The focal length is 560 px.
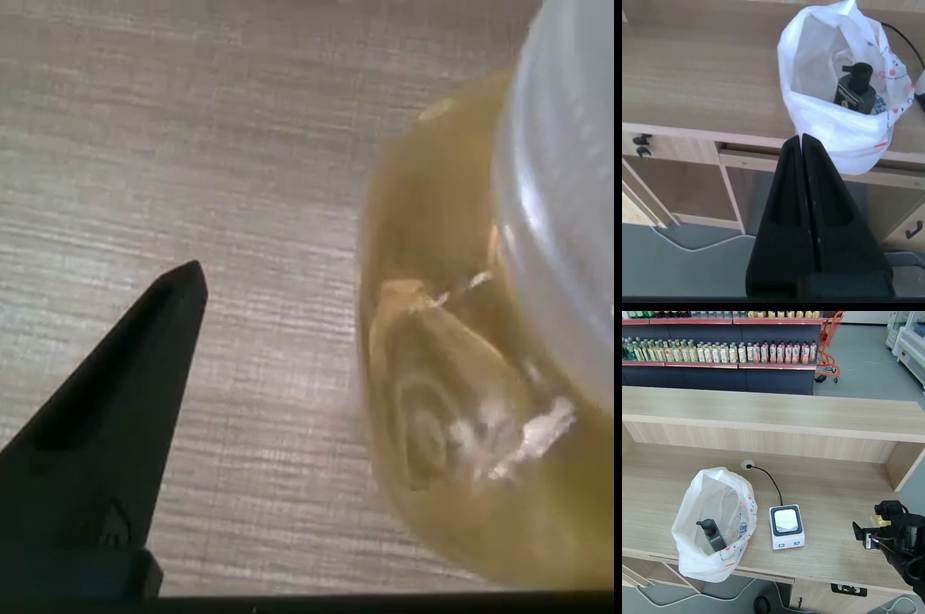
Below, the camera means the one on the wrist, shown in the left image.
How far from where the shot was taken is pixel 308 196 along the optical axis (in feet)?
0.706

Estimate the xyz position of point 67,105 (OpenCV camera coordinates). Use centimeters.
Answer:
(-9.4, -8.1, 23.4)

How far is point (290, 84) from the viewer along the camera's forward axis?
0.753ft

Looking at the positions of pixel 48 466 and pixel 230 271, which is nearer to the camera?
pixel 48 466

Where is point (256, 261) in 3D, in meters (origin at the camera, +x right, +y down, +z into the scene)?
(-0.018, -0.017, 0.210)

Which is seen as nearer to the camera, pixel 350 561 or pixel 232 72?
pixel 350 561

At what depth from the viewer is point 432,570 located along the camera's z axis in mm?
174

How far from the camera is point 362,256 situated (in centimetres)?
20.5

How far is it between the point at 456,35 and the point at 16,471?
0.230 m

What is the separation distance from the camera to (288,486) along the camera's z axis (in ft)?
0.616

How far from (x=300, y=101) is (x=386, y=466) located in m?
0.146

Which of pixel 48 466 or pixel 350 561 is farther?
pixel 350 561

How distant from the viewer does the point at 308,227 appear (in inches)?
8.35

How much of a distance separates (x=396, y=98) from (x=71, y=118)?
0.130 m

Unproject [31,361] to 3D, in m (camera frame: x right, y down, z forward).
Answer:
(-0.094, 0.019, 0.206)

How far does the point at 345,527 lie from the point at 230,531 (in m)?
0.037

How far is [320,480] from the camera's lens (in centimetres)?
18.7

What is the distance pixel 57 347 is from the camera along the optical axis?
0.679ft

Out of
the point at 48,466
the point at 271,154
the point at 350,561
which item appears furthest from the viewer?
the point at 271,154

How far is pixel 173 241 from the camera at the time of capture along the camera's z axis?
0.214 m

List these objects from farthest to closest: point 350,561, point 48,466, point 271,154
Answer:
1. point 271,154
2. point 350,561
3. point 48,466

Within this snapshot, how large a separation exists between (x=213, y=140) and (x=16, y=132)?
0.077 m

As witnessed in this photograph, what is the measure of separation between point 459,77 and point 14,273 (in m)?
0.188
